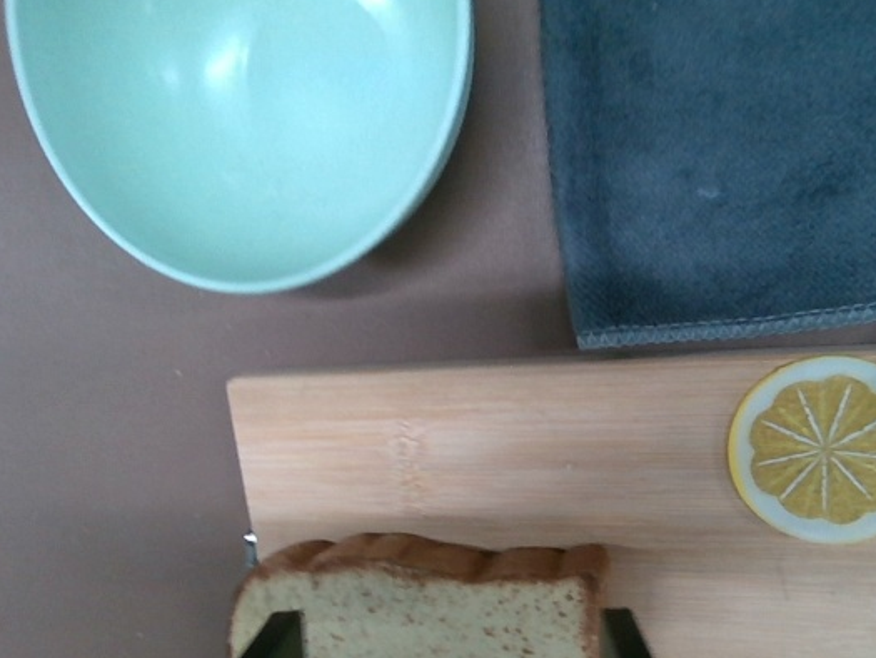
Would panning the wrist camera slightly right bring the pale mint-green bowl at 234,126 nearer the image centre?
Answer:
No
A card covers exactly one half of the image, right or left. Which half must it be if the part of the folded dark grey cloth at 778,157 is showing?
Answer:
Left
